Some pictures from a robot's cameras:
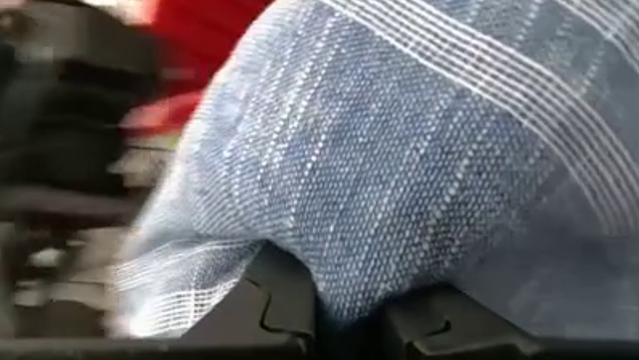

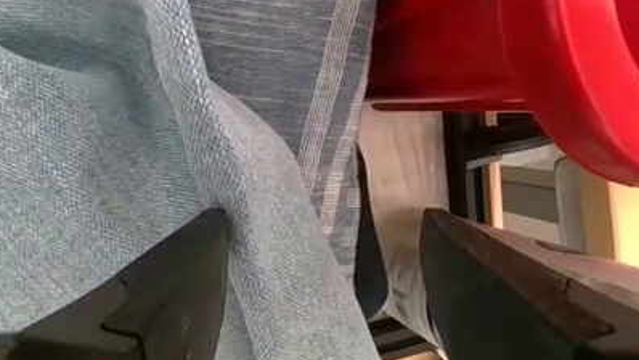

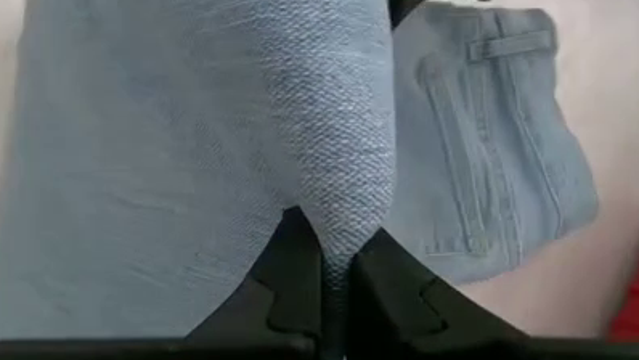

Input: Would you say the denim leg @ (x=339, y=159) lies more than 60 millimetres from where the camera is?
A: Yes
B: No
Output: A
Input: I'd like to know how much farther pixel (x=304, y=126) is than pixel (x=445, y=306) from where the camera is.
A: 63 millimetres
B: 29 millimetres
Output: B
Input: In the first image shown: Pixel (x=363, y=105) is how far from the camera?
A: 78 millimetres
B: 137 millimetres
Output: A
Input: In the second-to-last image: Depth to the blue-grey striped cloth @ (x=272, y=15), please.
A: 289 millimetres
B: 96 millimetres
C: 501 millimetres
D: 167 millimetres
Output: D
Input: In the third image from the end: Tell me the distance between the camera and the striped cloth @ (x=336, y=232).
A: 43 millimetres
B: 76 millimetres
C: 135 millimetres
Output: B
